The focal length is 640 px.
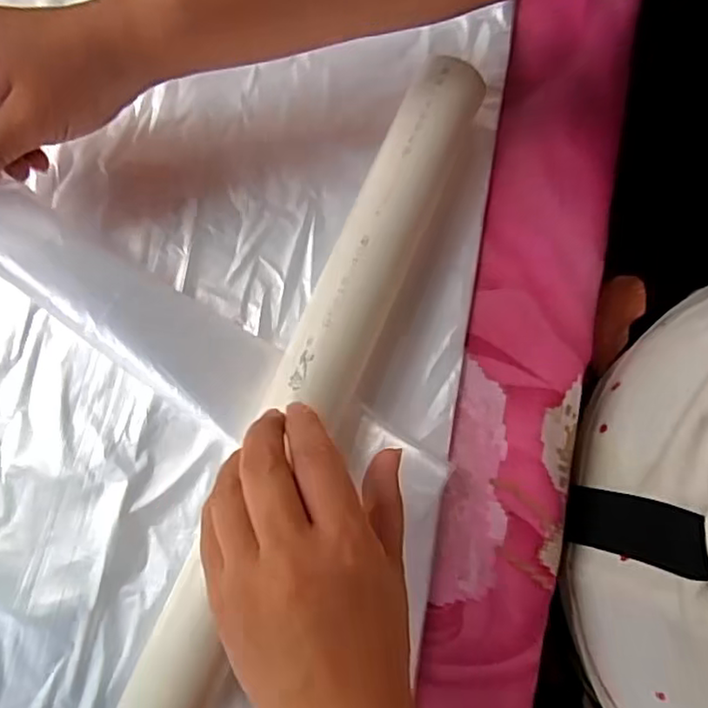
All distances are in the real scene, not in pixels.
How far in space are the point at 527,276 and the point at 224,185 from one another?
0.574 ft

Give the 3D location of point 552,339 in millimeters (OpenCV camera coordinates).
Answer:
(106, -7, 357)

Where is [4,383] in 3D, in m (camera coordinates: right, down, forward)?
(-0.184, 0.015, 0.322)

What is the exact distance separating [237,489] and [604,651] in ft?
0.748

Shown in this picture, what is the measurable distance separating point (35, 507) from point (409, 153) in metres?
0.259

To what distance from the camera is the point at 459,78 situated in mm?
342

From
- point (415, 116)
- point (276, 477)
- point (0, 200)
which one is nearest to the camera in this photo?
point (276, 477)

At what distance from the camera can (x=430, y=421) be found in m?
0.335

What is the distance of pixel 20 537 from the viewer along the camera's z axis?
0.990 feet

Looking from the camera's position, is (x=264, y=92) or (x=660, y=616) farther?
(x=264, y=92)

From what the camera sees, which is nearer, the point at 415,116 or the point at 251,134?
the point at 415,116

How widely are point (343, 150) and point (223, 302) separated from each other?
0.112 m

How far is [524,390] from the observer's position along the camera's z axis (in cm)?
34.8

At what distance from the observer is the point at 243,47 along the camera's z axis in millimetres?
306

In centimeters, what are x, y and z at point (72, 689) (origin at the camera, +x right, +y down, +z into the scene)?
(-13.5, 16.1, 28.7)

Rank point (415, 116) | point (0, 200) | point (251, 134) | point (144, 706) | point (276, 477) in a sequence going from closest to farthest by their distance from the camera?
point (276, 477) < point (144, 706) < point (0, 200) < point (415, 116) < point (251, 134)

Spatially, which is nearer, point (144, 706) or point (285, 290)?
point (144, 706)

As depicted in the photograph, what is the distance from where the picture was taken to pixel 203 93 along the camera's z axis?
0.371 metres

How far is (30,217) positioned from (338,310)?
0.511 feet

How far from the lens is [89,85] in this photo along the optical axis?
11.41 inches

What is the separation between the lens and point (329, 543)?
0.214 m

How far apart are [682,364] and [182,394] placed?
0.267 m

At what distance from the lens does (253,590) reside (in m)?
0.212
